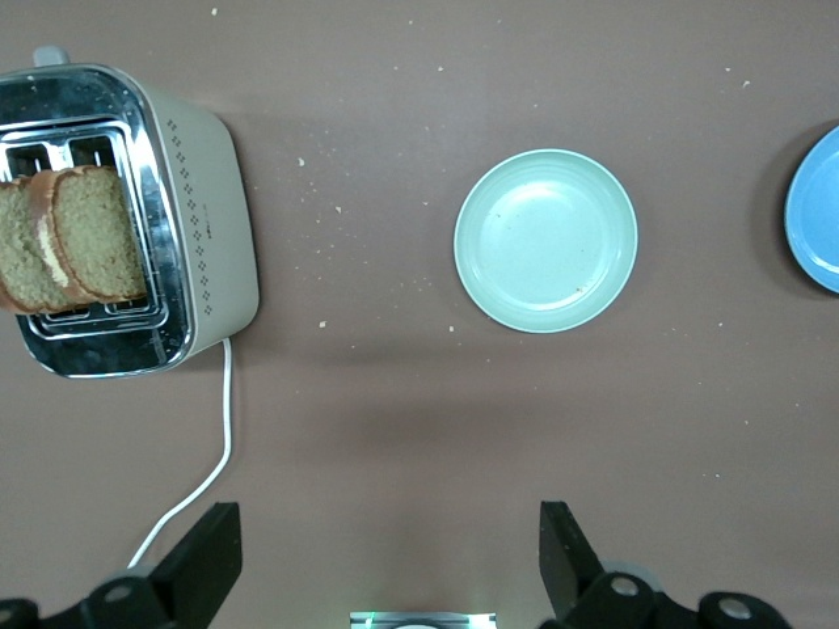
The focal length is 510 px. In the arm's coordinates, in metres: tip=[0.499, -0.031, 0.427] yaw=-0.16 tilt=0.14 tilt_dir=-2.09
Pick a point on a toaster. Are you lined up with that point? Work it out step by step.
Toaster: at (68, 114)
Going straight down, the gripper lands at: (433, 290)
Gap right in the picture ≈ -0.272 m
Gap up in the picture ≈ 0.172 m
Picture right, in the arm's axes = (cos(yaw), sin(yaw)) = (cos(-0.16), sin(-0.16)) = (0.987, -0.159)
Picture up, in the arm's axes = (-sin(yaw), cos(yaw)) = (0.159, 0.987)
Move = gap right × picture right + gap up × picture up = -0.272 × (0.987, -0.159) + 0.172 × (0.159, 0.987) = (-0.241, 0.213) m
Target = tip + move = (0.499, -0.031) + (-0.241, 0.213) = (0.258, 0.182) m
Distance to move = √((-0.241)² + 0.213²) = 0.322 m
Lined up (within 0.02 m)? 0.322 ≥ 0.02, so no
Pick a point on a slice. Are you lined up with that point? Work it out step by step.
Slice: at (76, 203)
Going straight down, the gripper lands at: (433, 290)
Gap right in the picture ≈ -0.259 m
Gap up in the picture ≈ 0.104 m
Picture right, in the arm's axes = (cos(yaw), sin(yaw)) = (cos(-0.16), sin(-0.16)) = (0.987, -0.159)
Picture up, in the arm's axes = (-sin(yaw), cos(yaw)) = (0.159, 0.987)
Move = gap right × picture right + gap up × picture up = -0.259 × (0.987, -0.159) + 0.104 × (0.159, 0.987) = (-0.239, 0.144) m
Target = tip + move = (0.499, -0.031) + (-0.239, 0.144) = (0.260, 0.113) m
Distance to move = √((-0.239)² + 0.144²) = 0.279 m
Lined up (within 0.02 m)? 0.279 ≥ 0.02, so no
